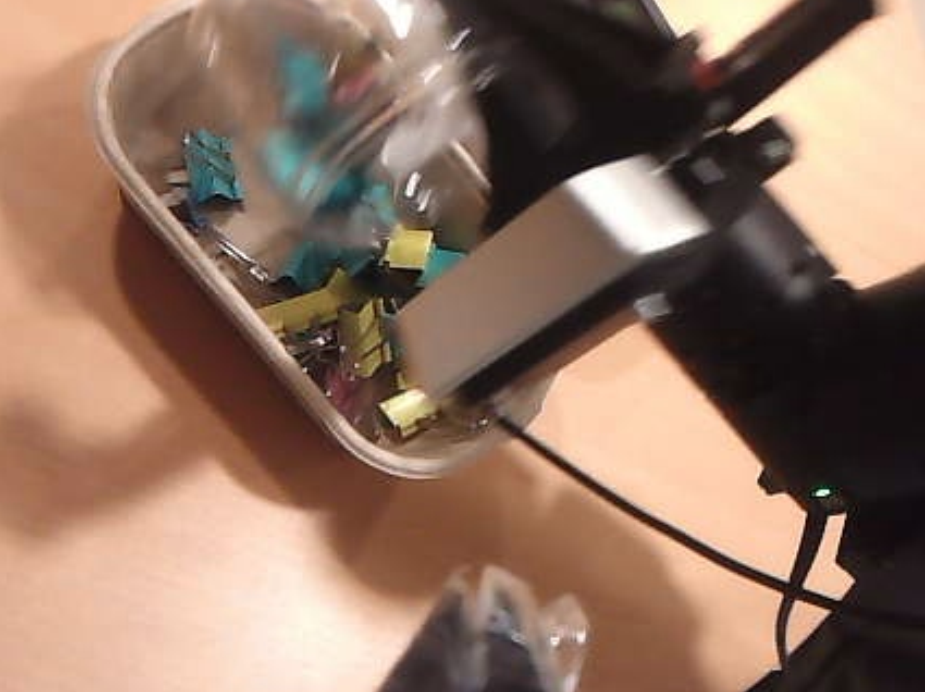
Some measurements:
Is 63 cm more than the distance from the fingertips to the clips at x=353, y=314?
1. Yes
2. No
1
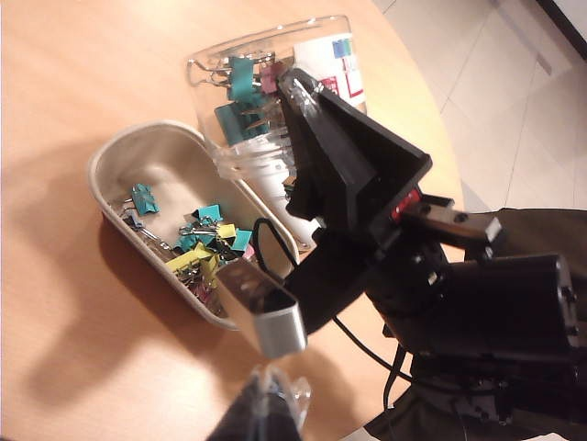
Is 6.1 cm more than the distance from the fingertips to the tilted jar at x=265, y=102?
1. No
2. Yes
1
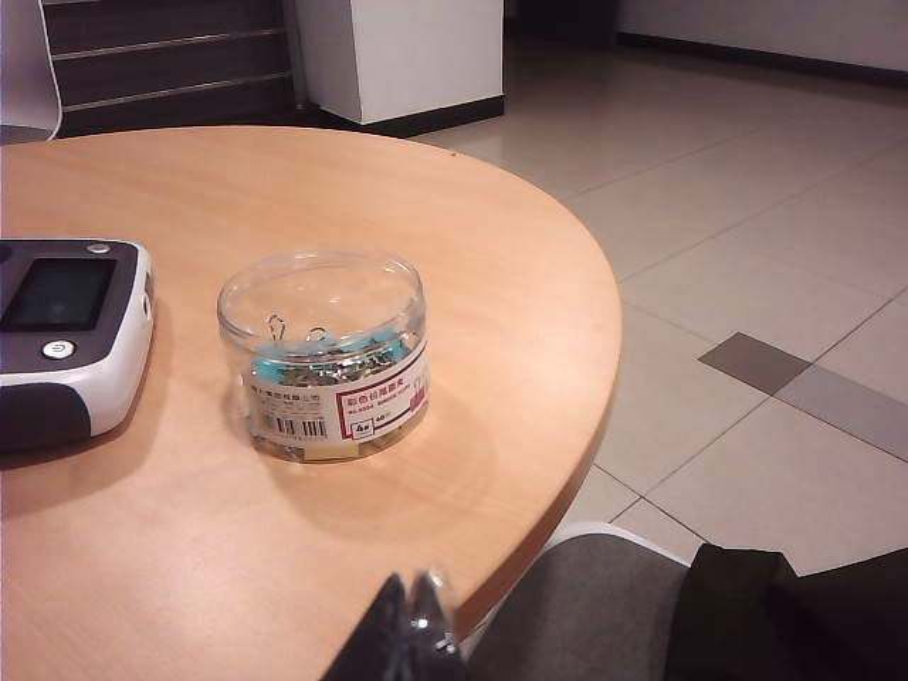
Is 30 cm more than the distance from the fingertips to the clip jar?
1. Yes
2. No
1
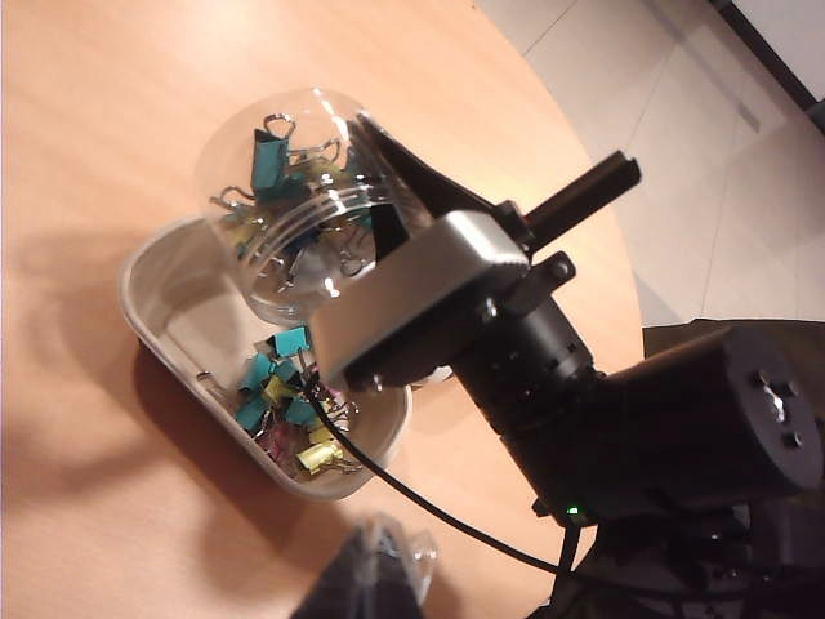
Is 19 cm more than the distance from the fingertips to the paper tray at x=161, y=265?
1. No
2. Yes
1
